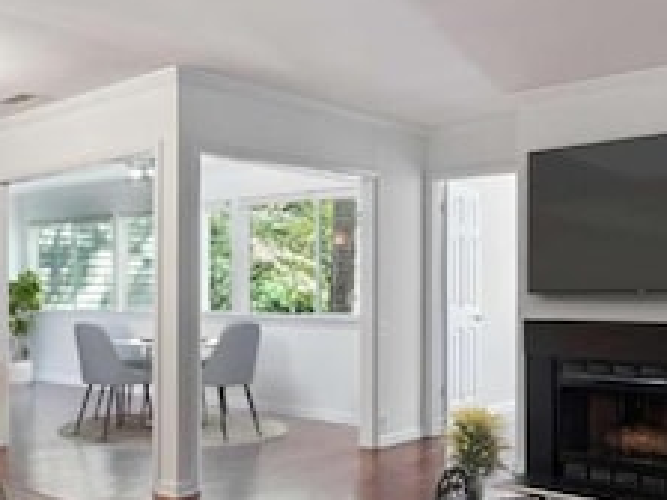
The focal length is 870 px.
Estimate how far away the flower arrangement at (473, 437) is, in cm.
286.5
